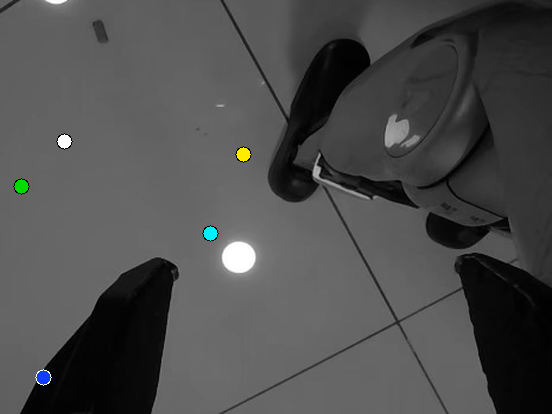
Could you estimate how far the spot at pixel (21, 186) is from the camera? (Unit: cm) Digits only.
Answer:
56.5
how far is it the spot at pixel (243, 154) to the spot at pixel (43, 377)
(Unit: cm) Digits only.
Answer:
51.8
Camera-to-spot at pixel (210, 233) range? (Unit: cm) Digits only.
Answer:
60.3
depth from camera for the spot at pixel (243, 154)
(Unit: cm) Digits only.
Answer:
58.3
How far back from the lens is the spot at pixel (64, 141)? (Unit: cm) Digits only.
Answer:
55.6
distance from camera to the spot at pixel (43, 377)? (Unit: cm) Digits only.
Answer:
7.3
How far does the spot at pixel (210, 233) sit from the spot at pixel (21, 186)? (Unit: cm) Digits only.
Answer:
22.8
